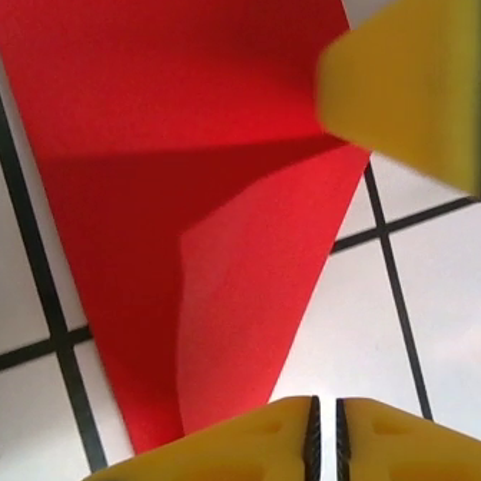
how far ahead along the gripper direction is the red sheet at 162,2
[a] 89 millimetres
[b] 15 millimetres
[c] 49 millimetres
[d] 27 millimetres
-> a
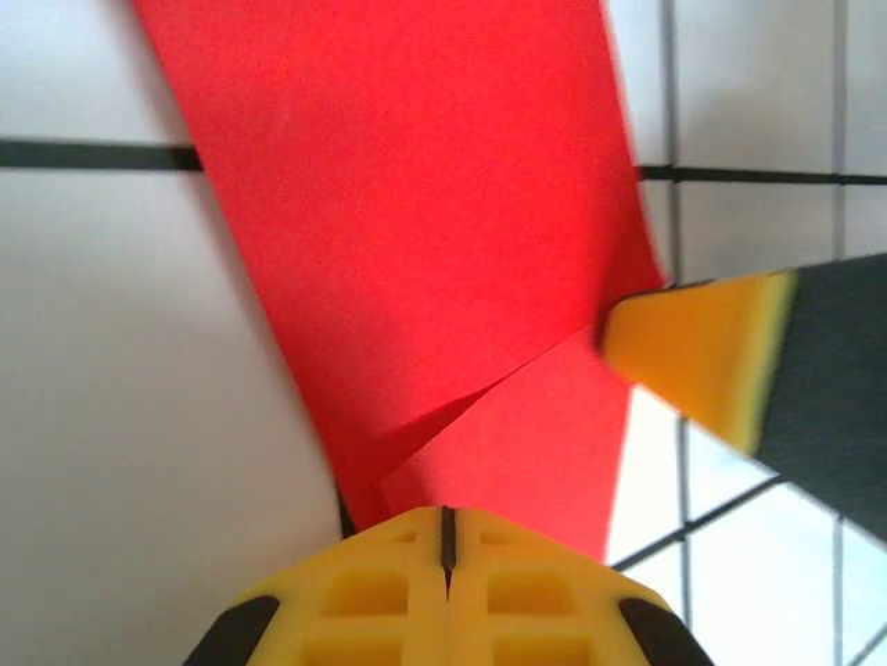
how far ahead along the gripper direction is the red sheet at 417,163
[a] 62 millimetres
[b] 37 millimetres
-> b
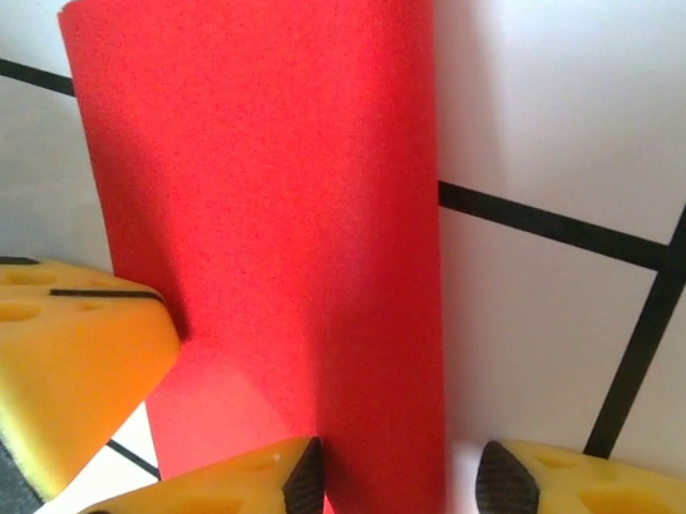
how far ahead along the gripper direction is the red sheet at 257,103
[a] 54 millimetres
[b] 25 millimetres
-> b
